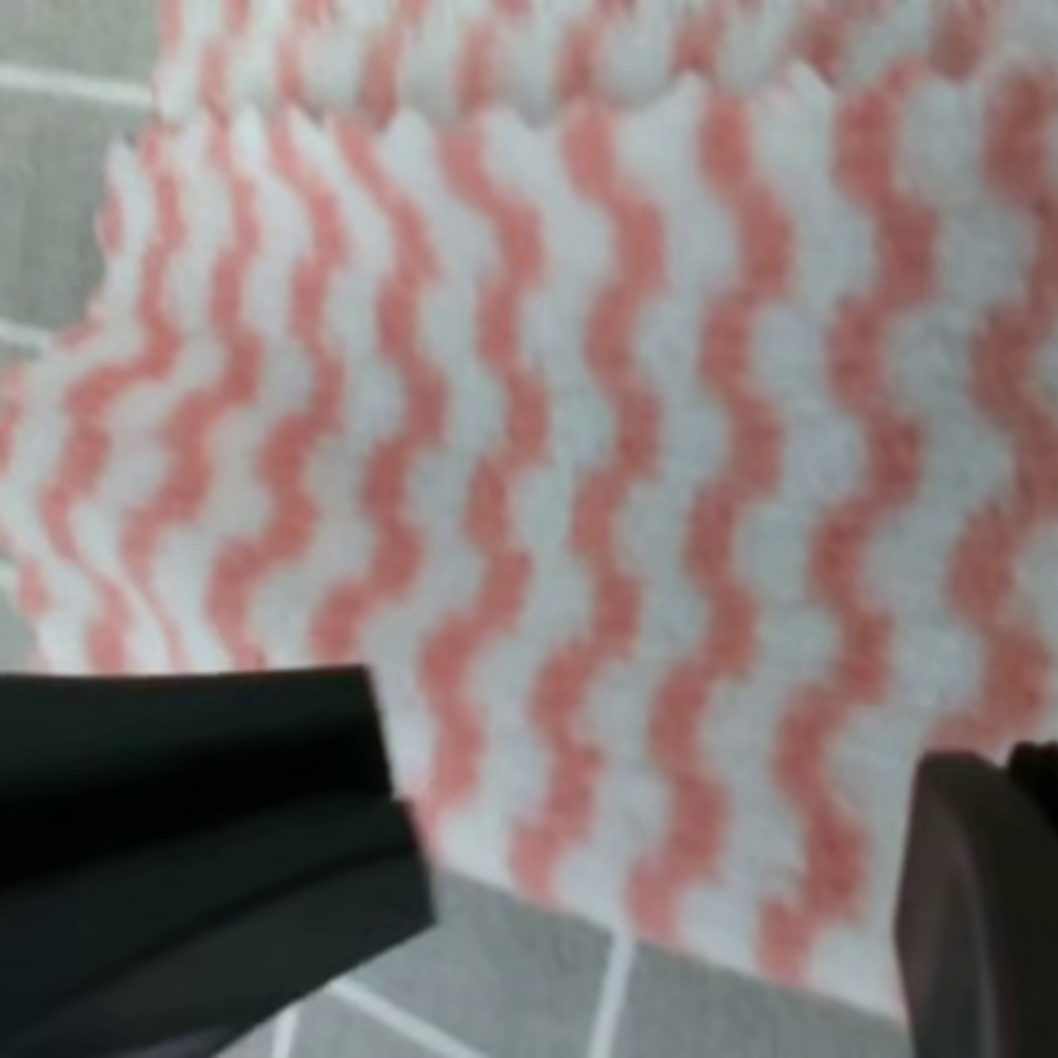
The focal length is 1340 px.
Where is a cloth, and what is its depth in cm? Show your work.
Location: (728, 450)
Opposite edges: (580, 100), (663, 943)
Apparent size = √((663 − 580)² + (943 − 100)²) = 847 px
Physical size ≈ 10.4 cm
Depth = focal length × physical size ÷ apparent size = 1340 × 10.4 ÷ 847 = 16.5 cm
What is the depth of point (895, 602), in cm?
15.0
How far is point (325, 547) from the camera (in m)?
0.185
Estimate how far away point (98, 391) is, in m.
0.206
